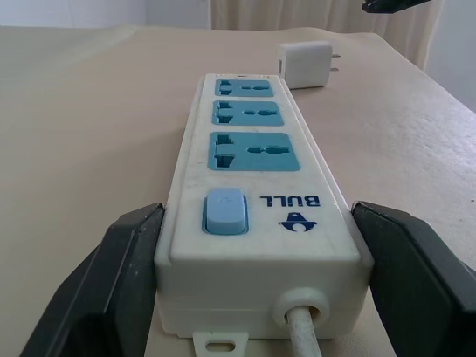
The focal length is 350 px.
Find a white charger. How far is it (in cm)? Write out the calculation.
Location: (307, 65)
Edges: (280, 67), (331, 63)
Size in pixels = √((331 - 280)² + (67 - 63)²) = 51 px
Actual size ≈ 4.7 cm
Distance = focal length × actual size / size in pixels = 350 × 4.7 / 51 = 32.3 cm
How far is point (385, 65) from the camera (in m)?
0.39
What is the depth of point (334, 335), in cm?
10.2
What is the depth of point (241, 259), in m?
0.09
